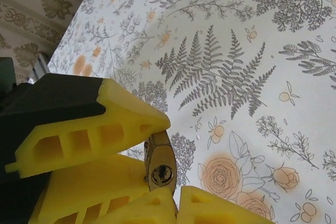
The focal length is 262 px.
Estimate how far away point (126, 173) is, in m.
0.131
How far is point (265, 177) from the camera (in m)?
0.210
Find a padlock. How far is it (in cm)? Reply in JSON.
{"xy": [160, 164], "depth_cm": 11.2}
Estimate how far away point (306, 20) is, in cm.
22.5
